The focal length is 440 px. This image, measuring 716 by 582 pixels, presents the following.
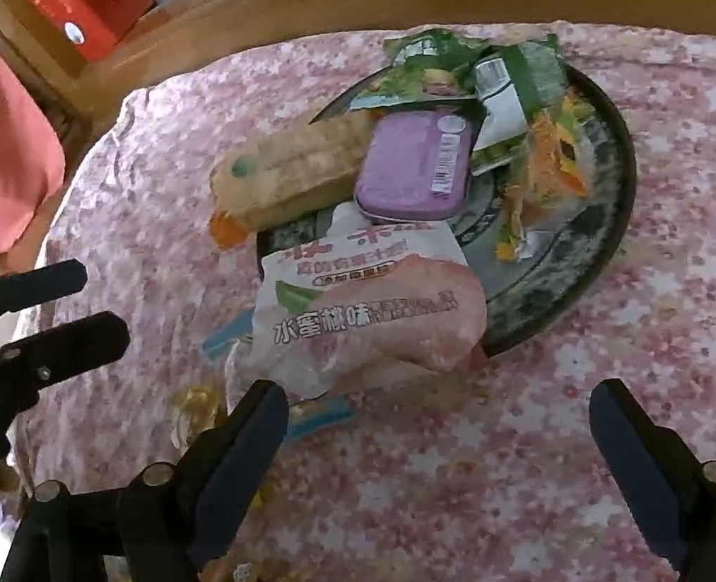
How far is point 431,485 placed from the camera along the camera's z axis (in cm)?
13.9

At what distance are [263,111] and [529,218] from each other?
216 mm

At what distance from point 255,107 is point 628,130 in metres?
0.247

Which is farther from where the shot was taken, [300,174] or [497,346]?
[300,174]

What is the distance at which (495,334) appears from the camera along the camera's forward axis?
142 mm

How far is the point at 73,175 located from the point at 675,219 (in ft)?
2.492

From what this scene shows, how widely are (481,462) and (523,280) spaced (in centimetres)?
6.8

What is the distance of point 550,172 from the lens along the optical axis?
0.130 m

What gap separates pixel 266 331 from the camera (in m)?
0.136

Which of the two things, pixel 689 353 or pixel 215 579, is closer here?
pixel 689 353

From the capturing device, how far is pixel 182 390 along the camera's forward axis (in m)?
0.216

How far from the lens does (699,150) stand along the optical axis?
133 millimetres

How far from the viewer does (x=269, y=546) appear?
6.19 inches

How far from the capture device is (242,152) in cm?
20.6

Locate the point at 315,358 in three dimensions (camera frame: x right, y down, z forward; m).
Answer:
(-0.013, 0.020, 0.128)

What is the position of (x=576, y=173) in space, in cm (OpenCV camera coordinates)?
(6.9, -3.8, 12.3)

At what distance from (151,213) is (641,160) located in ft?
1.084

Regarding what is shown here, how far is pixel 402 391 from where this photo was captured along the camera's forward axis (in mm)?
157

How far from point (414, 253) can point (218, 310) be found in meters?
0.129

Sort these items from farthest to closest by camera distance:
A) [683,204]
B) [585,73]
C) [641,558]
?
1. [585,73]
2. [683,204]
3. [641,558]

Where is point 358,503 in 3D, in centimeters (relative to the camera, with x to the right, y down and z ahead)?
(-0.3, 8.0, 15.0)

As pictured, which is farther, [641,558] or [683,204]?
[683,204]

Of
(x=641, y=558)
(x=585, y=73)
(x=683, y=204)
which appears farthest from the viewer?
(x=585, y=73)
